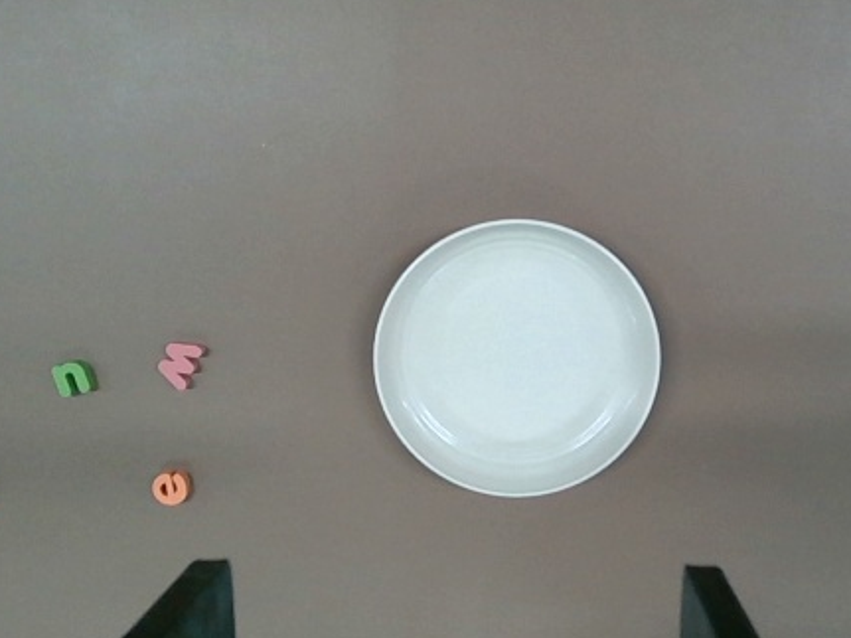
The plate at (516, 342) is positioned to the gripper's right.
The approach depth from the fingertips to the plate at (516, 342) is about 0.385 m.
